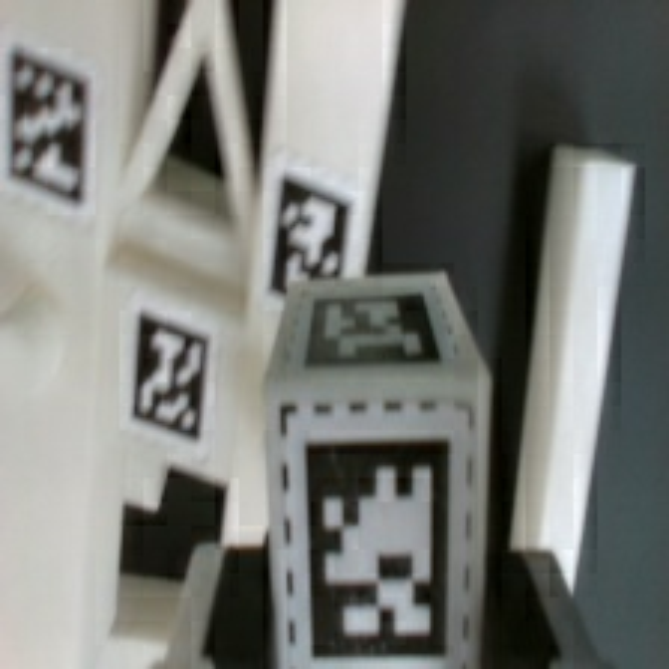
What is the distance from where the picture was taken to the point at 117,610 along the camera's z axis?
0.24 meters

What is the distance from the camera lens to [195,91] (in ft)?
0.71

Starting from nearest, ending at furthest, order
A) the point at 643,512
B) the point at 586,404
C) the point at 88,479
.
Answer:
the point at 88,479
the point at 586,404
the point at 643,512

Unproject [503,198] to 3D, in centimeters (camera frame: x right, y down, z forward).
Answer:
(8.0, -3.6, 23.0)

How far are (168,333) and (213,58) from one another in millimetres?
46

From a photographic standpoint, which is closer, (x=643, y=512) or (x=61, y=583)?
(x=61, y=583)

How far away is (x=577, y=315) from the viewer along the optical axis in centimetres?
21.0

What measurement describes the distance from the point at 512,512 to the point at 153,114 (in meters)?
0.21

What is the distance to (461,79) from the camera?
219 millimetres

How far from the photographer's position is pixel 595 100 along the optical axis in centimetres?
22.2

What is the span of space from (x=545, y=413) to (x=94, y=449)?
193 mm

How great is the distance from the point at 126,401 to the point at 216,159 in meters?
0.10

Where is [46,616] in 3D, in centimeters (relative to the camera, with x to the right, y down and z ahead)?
(-9.4, 5.2, 15.2)

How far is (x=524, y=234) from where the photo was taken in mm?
233

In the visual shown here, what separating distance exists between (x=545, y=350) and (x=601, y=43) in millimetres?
83

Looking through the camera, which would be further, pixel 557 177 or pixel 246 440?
pixel 557 177

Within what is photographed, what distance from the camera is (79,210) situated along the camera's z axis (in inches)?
5.11

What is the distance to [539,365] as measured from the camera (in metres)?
0.24

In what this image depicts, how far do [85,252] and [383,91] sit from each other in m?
0.09

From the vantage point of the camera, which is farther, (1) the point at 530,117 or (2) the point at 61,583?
(1) the point at 530,117

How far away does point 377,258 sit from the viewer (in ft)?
0.77

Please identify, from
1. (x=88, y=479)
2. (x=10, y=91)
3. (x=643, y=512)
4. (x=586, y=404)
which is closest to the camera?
(x=10, y=91)

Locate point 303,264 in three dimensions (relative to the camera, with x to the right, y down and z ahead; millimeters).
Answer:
(-10, -10, 134)
